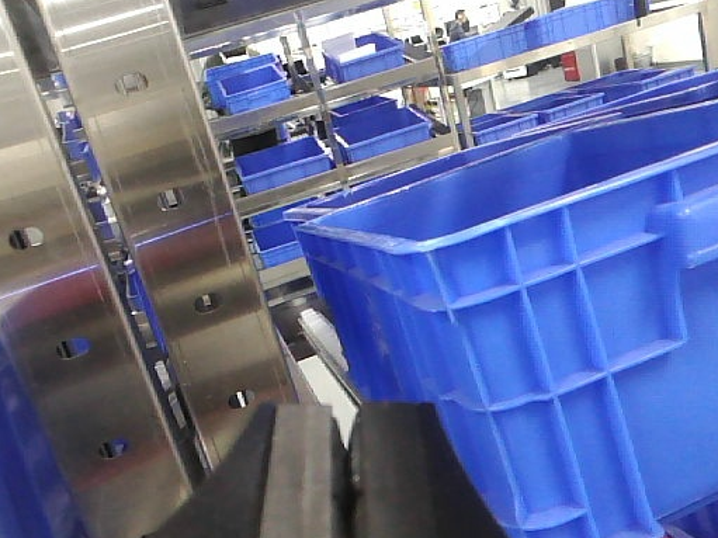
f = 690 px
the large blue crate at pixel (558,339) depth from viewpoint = 0.312 metres
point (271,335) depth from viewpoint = 0.317 metres
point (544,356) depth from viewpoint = 0.307 metres
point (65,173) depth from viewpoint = 0.276 metres
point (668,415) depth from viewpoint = 0.329 metres
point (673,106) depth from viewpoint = 0.815 metres
